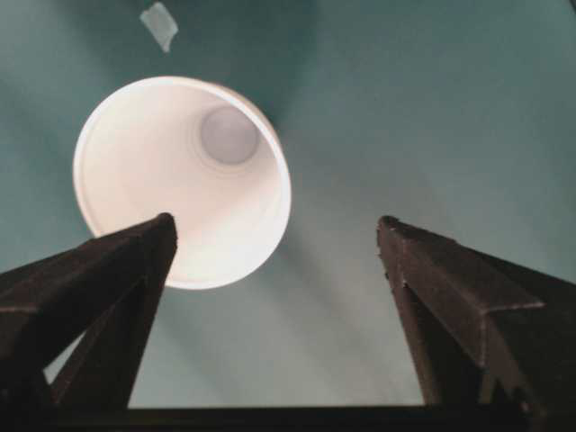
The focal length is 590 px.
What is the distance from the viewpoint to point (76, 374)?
0.109m

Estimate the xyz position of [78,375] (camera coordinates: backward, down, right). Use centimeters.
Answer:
(-11.0, 2.8, -3.9)

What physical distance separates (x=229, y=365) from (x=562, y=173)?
0.665 feet

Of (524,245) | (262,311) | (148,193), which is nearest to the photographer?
(148,193)

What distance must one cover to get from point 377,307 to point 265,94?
0.407ft

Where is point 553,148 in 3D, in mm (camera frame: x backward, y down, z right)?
(-261, -34, 120)

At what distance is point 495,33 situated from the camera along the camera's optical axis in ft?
0.807

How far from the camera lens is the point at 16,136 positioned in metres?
0.298

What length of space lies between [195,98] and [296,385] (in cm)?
17.4

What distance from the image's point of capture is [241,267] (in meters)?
0.226

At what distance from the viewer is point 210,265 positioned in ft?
0.771

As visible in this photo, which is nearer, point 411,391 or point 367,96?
point 367,96

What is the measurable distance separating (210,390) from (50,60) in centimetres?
20.1

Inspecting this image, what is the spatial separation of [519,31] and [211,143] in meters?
0.145

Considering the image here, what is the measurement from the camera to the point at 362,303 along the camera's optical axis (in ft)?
1.011

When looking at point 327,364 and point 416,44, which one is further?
point 327,364

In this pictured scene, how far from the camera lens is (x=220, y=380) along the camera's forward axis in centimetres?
34.3

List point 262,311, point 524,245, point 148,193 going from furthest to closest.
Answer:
point 262,311, point 524,245, point 148,193

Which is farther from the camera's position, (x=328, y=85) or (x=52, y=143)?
(x=52, y=143)

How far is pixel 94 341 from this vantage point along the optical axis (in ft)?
0.380

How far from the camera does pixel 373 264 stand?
0.297 metres

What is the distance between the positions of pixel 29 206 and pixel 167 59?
11.5cm

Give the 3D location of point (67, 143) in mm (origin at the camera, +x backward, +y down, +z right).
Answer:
(-296, -41, -110)
